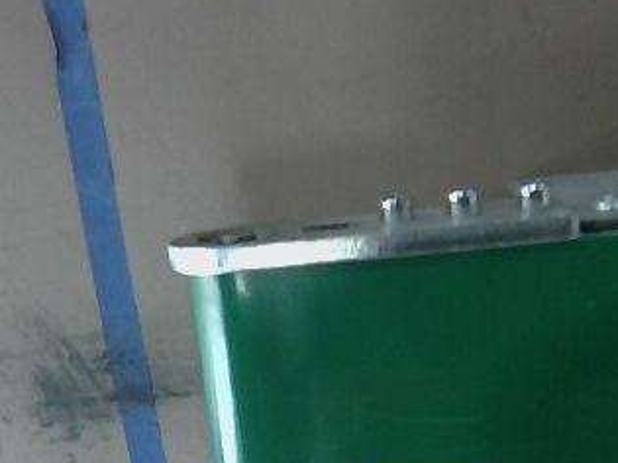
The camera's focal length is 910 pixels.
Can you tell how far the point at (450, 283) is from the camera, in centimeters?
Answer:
Depth: 18.1 centimeters.
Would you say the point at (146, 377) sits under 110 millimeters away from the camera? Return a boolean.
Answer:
False
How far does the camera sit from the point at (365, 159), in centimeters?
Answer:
Approximately 24.8 centimeters.
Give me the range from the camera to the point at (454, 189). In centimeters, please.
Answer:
About 24.9 centimeters from the camera.
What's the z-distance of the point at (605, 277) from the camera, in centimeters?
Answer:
Looks like 18.1 centimeters.
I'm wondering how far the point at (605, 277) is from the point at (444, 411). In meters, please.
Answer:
Straight line: 0.043 meters.
